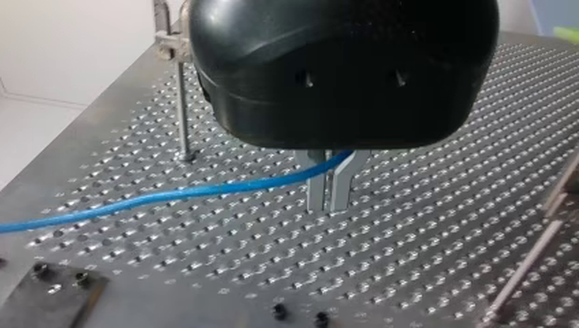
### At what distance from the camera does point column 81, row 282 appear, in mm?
289 millimeters.

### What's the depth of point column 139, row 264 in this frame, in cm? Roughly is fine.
31 centimeters.

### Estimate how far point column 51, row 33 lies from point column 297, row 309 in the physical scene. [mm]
1579 millimeters.

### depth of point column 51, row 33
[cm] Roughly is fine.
148 centimeters.

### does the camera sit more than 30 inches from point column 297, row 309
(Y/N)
N.

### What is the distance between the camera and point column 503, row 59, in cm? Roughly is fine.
68 centimeters.

